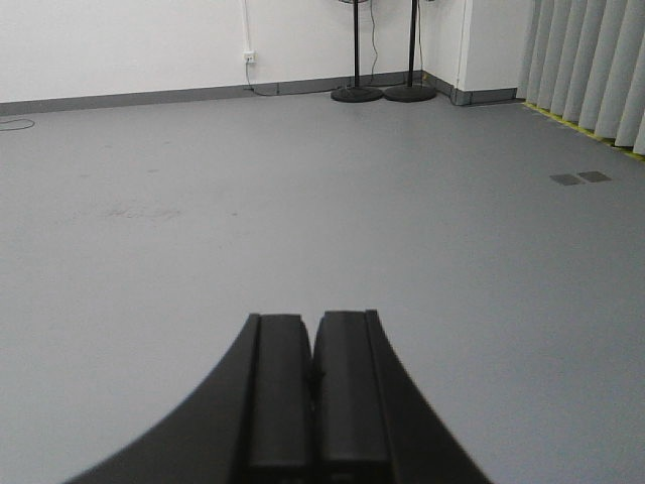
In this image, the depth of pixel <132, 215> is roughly two hundred nineteen centimetres.
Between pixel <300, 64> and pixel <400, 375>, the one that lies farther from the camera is pixel <300, 64>.
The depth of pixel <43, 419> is one hundred twenty-three centimetres.
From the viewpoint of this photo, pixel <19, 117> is three hundred seventy-two centimetres away.
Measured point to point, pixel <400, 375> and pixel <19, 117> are four hundred twenty-eight centimetres apart.
